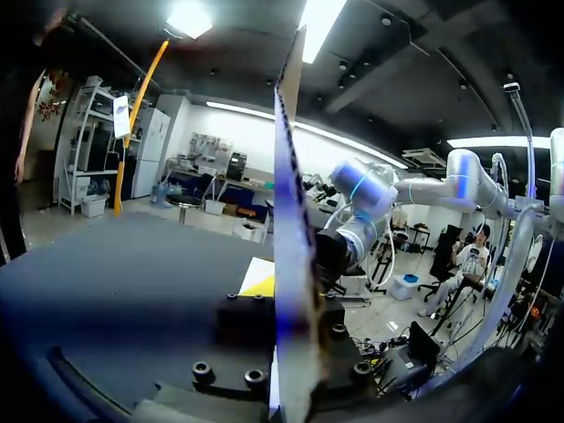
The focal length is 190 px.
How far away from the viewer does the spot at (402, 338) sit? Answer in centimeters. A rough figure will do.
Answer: 111 centimeters
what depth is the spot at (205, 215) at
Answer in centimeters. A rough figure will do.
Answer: 372 centimeters
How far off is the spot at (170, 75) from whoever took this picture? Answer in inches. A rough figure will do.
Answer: 131 inches
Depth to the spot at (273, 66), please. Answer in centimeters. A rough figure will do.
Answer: 307 centimeters
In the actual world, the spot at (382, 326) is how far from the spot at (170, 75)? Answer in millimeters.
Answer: 6161 millimeters
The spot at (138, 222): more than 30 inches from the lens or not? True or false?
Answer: false
